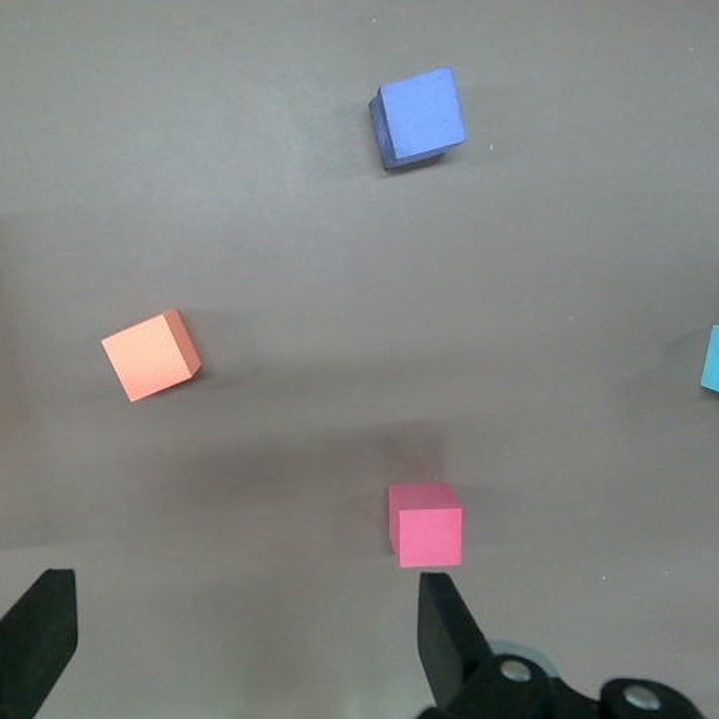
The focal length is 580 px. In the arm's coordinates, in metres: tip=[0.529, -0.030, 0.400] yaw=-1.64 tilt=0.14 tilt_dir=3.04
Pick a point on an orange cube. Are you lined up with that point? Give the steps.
Orange cube: pixel (153, 355)
Spot straight below the gripper: (277, 336)
Error right in the picture ≈ -0.105 m
Error up in the picture ≈ -0.003 m
Picture right, in the arm's axes = (cos(yaw), sin(yaw)) = (cos(-1.64), sin(-1.64)) = (-0.069, -0.998)
Picture up, in the arm's axes = (-sin(yaw), cos(yaw)) = (0.998, -0.069)
Move = error right × picture right + error up × picture up = -0.105 × (-0.069, -0.998) + (-0.003) × (0.998, -0.069) = (0.004, 0.105) m
Target = tip + move = (0.529, -0.030) + (0.004, 0.105) = (0.533, 0.075) m
Distance to move = √(0.004² + 0.105²) = 0.105 m
Lined up (within 0.02 m)? 0.105 ≥ 0.02, so no
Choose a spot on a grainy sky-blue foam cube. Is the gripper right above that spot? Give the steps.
Grainy sky-blue foam cube: pixel (417, 111)
Spot straight below the gripper: (277, 336)
Error right in the picture ≈ 0.117 m
Error up in the picture ≈ 0.191 m
Picture right, in the arm's axes = (cos(yaw), sin(yaw)) = (cos(-1.64), sin(-1.64)) = (-0.069, -0.998)
Picture up, in the arm's axes = (-sin(yaw), cos(yaw)) = (0.998, -0.069)
Move = error right × picture right + error up × picture up = 0.117 × (-0.069, -0.998) + 0.191 × (0.998, -0.069) = (0.183, -0.130) m
Target = tip + move = (0.529, -0.030) + (0.183, -0.130) = (0.712, -0.160) m
Distance to move = √(0.183² + (-0.130)²) = 0.224 m
Lined up (within 0.02 m)? 0.224 ≥ 0.02, so no
